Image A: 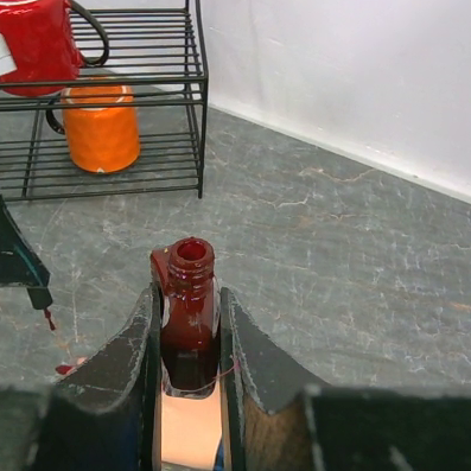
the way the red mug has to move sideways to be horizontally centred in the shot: right.
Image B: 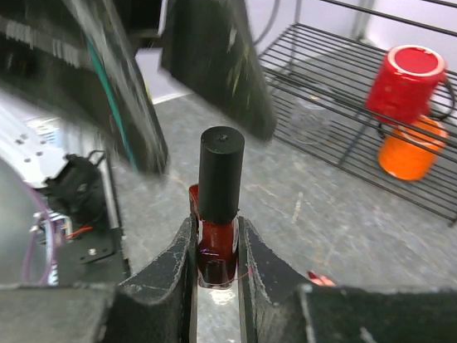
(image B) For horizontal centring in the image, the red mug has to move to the left.
